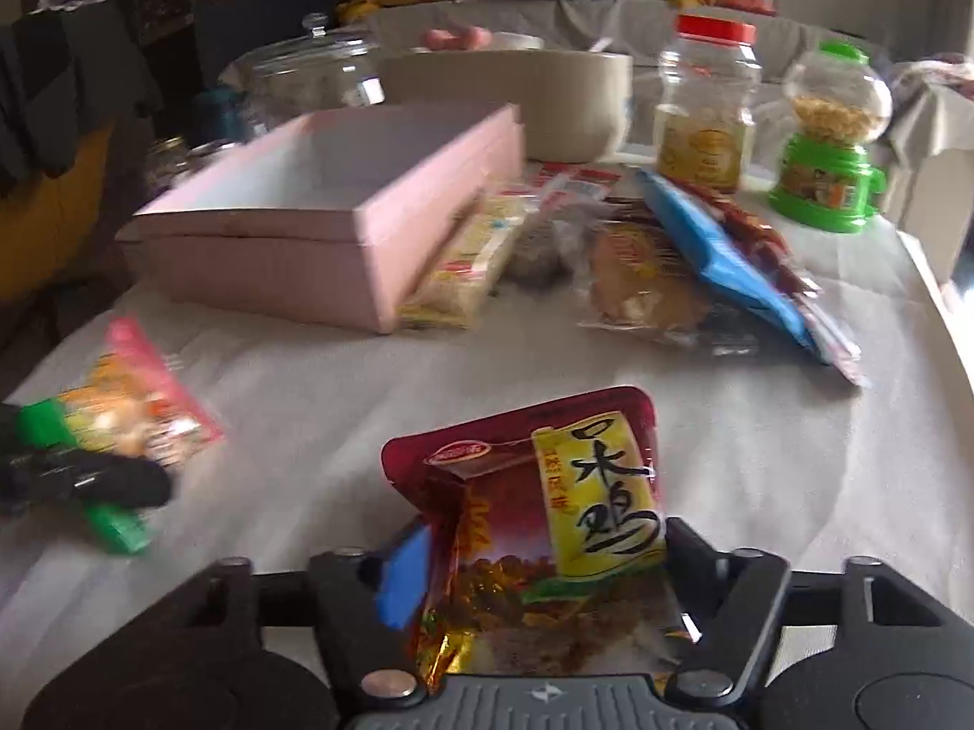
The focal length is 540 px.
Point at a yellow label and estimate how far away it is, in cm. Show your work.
Position in the image: (555, 511)
Edges: (545, 507), (651, 487)
Size in the image = sqrt((651 - 545)**2 + (507 - 487)**2) = 108 px
True size ~ 2.8 cm
Distance from the camera = focal length * true size / size in the image = 540 * 2.8 / 108 = 14.0 cm
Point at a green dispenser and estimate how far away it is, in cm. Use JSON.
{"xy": [827, 145], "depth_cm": 33.8}
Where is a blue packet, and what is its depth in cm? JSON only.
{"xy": [727, 267], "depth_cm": 21.6}
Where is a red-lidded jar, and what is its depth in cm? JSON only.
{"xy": [709, 105], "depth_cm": 36.3}
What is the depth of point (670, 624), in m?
0.12
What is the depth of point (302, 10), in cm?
175.4
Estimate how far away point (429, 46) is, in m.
0.40
